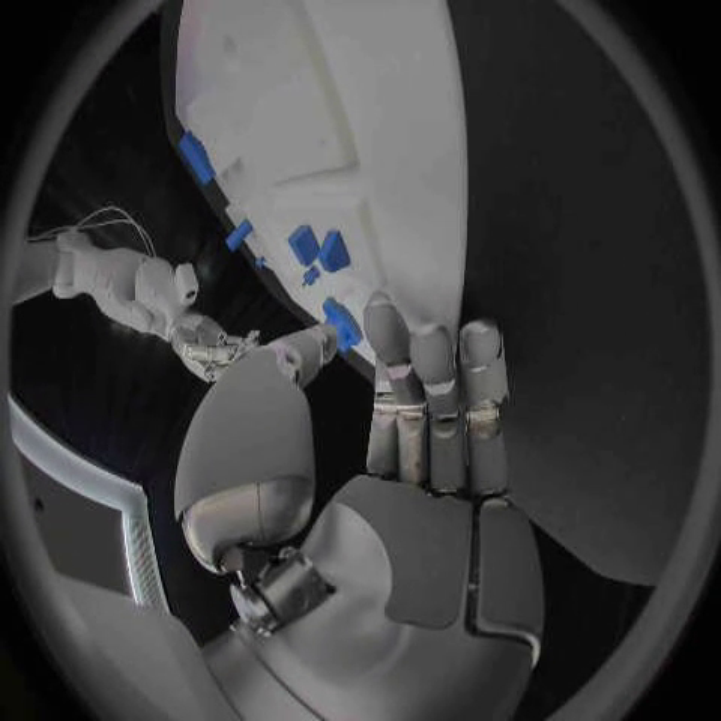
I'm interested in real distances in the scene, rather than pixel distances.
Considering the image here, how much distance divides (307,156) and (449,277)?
0.090 m

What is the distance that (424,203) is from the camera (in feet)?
0.247

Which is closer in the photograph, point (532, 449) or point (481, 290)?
point (481, 290)

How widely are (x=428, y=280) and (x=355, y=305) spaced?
10.6cm

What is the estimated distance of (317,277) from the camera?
0.679 ft

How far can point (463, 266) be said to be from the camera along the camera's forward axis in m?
0.086

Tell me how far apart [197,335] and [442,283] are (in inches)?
16.17

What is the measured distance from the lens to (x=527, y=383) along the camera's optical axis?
0.101 meters

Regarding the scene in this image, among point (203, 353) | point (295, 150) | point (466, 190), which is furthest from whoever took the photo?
point (203, 353)

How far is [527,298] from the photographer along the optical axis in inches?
2.80

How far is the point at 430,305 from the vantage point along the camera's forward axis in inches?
4.74

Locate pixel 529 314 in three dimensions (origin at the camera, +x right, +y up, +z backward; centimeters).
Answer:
(7.7, 1.8, -7.5)

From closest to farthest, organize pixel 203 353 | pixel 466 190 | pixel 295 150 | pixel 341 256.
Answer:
pixel 466 190
pixel 295 150
pixel 341 256
pixel 203 353

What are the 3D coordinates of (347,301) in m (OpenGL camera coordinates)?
(-0.017, 0.050, -0.209)

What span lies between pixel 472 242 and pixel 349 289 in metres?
0.114

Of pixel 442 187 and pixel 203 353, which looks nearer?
pixel 442 187

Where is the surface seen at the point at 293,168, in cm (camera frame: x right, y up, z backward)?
(-4.2, 9.2, -9.7)

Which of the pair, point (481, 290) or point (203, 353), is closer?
point (481, 290)

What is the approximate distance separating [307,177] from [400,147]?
0.074 meters

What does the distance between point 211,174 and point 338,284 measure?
0.654 feet

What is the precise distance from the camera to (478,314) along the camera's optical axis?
102 mm

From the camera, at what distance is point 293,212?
135 millimetres

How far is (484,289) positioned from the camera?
8.8cm
